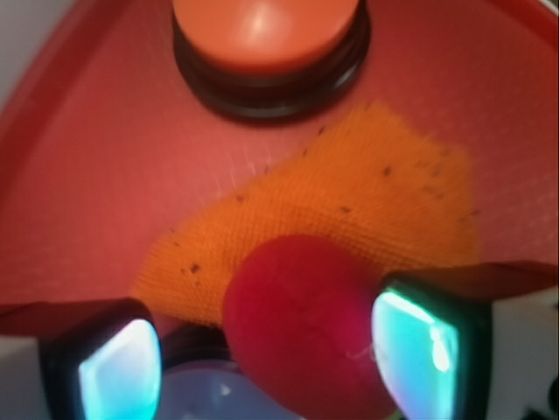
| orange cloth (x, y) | (349, 200) |
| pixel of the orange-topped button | (263, 35) |
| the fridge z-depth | not in the image |
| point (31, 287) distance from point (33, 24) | 14.2cm |
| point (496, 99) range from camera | 12.2cm |
